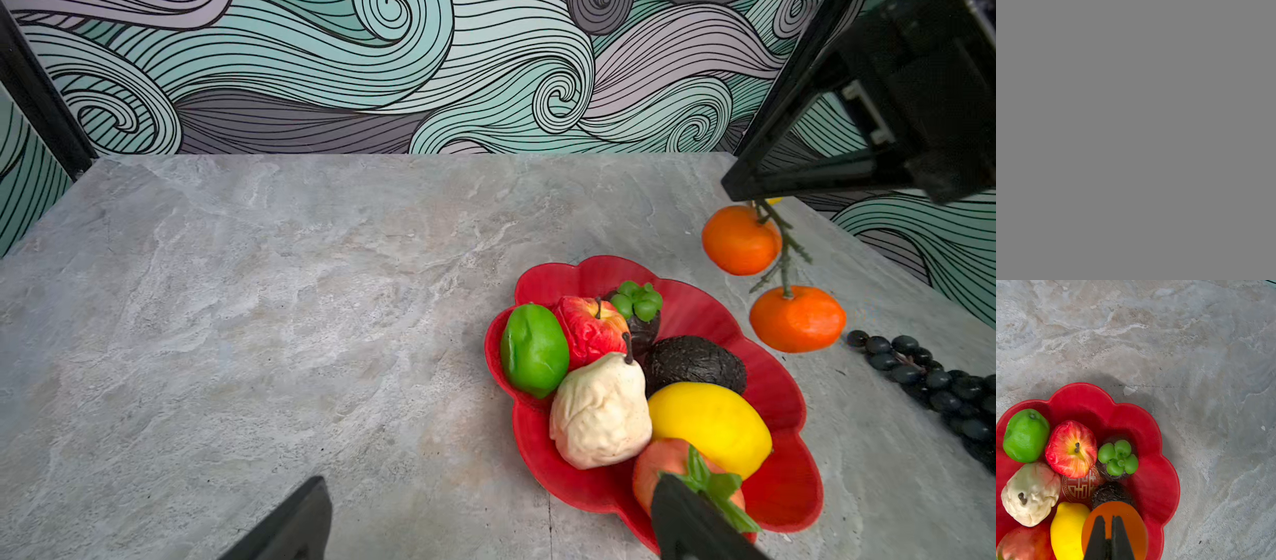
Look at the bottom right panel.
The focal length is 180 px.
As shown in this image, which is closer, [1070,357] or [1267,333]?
[1070,357]

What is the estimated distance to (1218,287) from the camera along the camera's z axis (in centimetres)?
36.7

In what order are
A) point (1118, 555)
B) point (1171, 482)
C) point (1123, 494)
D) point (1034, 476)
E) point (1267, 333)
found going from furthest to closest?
point (1267, 333), point (1171, 482), point (1123, 494), point (1034, 476), point (1118, 555)

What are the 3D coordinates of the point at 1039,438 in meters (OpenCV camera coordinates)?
(-0.108, 0.020, 0.188)

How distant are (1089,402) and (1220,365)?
0.799 ft

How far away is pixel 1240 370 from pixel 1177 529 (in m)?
0.280

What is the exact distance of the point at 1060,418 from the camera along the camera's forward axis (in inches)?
9.37

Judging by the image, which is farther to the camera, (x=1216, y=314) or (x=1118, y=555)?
(x=1216, y=314)

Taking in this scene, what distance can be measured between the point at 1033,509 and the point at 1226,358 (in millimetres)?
371

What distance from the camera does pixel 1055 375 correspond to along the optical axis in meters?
0.268

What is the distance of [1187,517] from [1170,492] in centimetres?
8.2

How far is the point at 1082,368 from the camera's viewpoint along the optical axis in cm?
28.1

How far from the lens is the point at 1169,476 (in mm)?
251

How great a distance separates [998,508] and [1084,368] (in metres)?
0.217

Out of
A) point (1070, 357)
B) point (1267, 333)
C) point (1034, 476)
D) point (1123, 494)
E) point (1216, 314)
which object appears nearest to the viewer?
point (1034, 476)

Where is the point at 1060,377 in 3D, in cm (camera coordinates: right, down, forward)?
(-12.0, -6.3, 27.0)

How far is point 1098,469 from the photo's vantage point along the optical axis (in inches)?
9.02

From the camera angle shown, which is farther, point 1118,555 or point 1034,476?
point 1034,476

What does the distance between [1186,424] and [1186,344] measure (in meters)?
0.132

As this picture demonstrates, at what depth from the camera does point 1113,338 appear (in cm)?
30.1

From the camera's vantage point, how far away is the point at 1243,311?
37.6cm

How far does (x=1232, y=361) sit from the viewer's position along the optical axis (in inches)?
14.05

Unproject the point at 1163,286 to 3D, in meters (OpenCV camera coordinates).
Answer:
(0.045, -0.222, 0.336)
